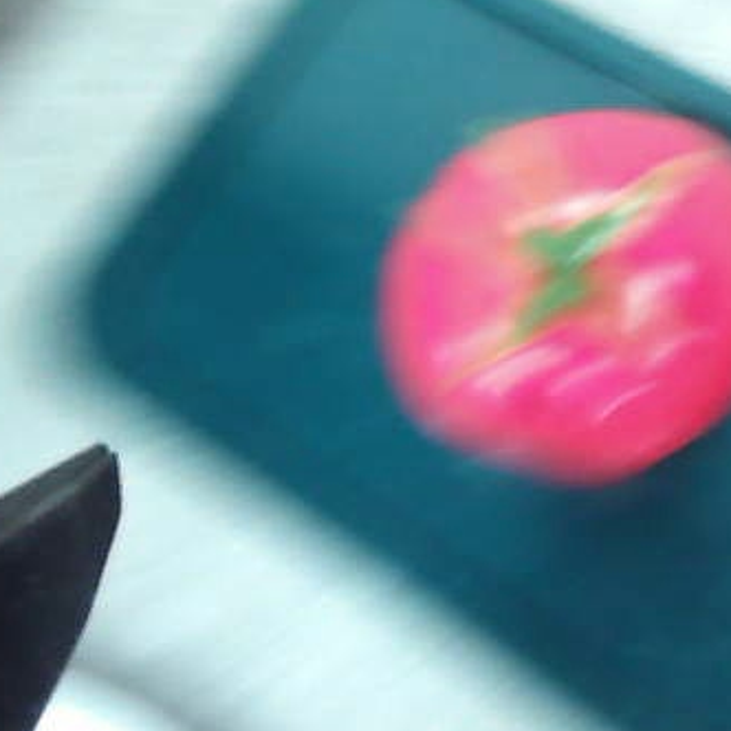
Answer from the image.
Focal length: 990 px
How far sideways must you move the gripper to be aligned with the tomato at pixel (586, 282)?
1.9 cm to the right.
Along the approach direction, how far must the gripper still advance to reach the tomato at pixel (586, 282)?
6.8 cm.
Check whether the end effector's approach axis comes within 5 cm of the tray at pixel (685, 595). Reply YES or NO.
NO.
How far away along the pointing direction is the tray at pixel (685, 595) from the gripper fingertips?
7.7 cm.
